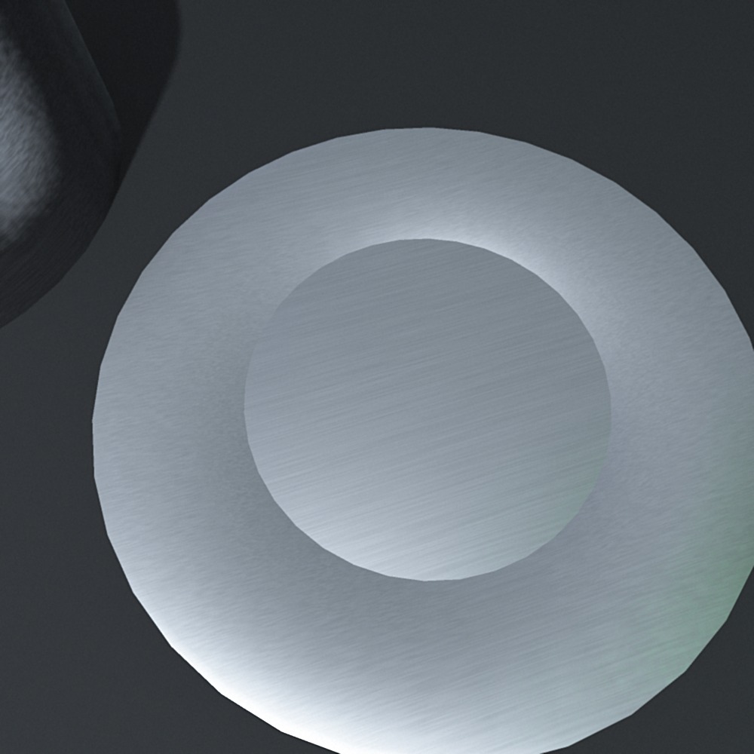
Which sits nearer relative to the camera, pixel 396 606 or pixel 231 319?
pixel 396 606

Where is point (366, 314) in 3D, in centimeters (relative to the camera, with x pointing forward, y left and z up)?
(22.7, 0.4, 2.4)

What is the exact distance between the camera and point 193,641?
17.4 cm

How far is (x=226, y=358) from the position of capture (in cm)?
21.7

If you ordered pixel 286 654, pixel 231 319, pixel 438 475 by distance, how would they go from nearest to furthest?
1. pixel 286 654
2. pixel 438 475
3. pixel 231 319

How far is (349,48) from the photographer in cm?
29.0

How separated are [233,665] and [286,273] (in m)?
0.14

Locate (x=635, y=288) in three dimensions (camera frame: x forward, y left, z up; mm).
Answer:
(223, -96, 33)

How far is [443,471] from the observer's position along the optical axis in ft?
0.67

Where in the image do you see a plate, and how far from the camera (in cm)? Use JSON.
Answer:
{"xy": [430, 445], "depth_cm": 20.7}

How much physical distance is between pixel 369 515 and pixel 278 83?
20.5cm

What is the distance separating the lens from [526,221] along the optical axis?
9.32 inches

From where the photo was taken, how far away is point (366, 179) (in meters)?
0.24

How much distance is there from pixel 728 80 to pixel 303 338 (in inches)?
9.16

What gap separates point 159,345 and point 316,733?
0.13 meters

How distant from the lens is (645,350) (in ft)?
0.70

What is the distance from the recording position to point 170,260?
0.23 metres

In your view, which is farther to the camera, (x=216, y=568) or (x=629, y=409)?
(x=629, y=409)
